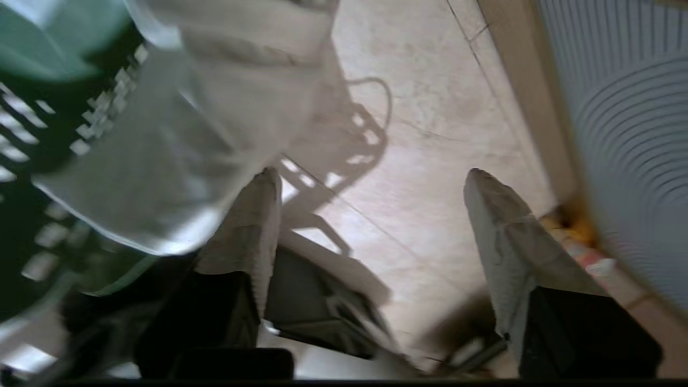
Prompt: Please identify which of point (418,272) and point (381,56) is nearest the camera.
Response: point (381,56)

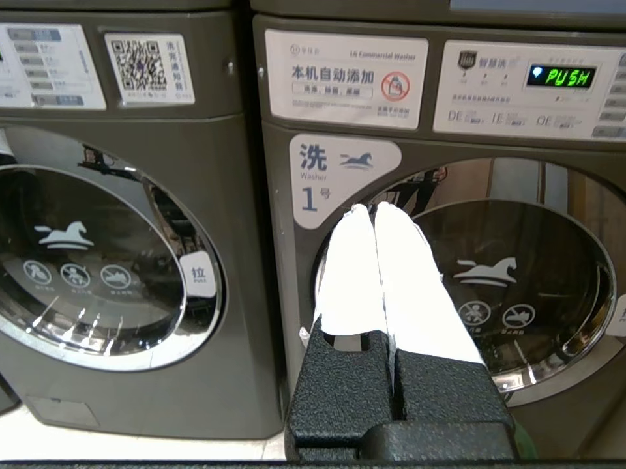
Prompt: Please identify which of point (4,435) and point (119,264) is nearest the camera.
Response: point (119,264)

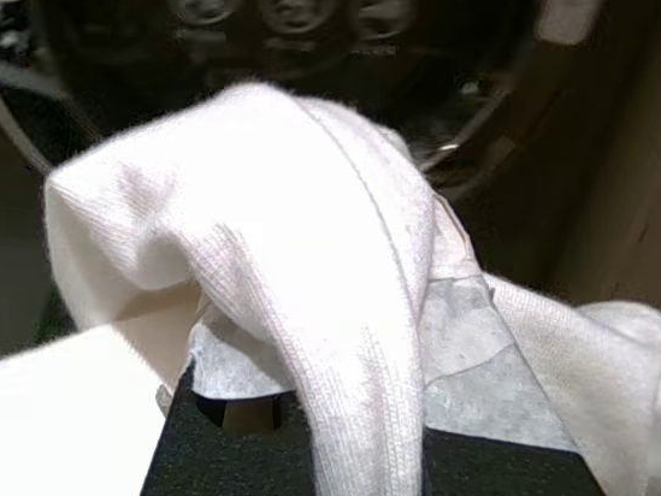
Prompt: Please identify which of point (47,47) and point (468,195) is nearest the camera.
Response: point (47,47)

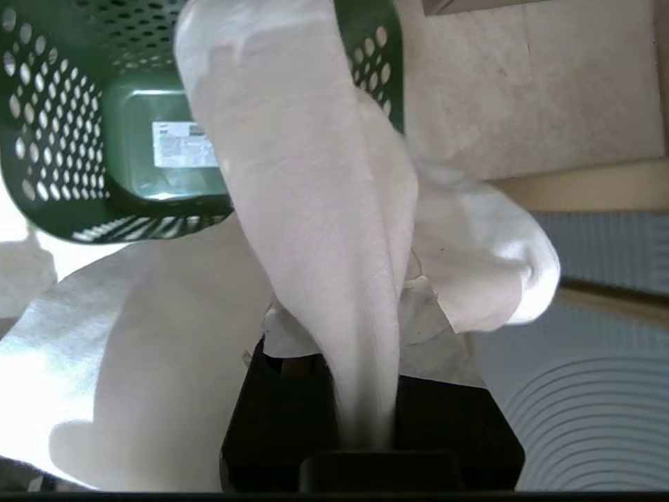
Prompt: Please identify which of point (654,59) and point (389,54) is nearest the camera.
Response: point (389,54)

